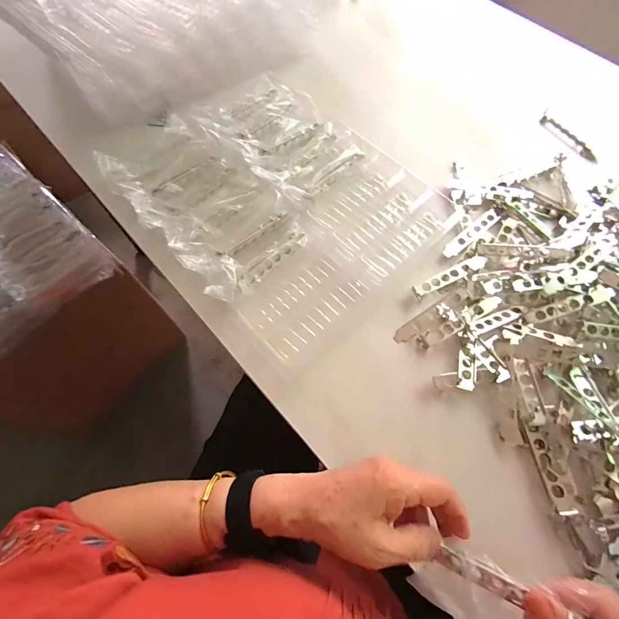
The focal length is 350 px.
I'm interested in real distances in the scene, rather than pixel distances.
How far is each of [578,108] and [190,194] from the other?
674 millimetres

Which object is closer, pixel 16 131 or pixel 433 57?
pixel 433 57

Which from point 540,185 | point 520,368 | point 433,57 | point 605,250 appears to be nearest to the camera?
point 520,368

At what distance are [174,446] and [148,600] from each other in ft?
3.50

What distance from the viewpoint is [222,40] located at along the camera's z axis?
0.57 metres

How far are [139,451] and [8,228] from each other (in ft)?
2.32

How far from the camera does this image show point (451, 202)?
1.719 feet

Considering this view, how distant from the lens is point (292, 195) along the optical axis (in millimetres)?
488

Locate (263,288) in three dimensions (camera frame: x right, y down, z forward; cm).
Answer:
(-6.0, -2.7, 45.9)

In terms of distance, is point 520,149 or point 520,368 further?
point 520,149

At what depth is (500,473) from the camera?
1.268 ft

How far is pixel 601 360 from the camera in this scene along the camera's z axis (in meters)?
0.42

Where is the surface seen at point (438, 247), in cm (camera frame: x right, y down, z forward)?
(18.3, -8.7, 49.1)

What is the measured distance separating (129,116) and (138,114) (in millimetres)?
16

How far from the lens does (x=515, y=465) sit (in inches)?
15.16

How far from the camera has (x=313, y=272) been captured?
1.557 ft

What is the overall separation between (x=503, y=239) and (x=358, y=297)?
0.756 feet

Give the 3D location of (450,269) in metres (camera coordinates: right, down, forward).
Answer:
(0.192, -0.055, 0.474)

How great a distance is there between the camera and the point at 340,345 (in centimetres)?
43.2

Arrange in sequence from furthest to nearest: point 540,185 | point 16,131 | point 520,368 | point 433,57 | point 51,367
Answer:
point 16,131 → point 51,367 → point 433,57 → point 540,185 → point 520,368

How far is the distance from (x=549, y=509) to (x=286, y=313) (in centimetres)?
35.5

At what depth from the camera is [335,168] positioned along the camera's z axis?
524mm

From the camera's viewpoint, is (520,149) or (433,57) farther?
(433,57)
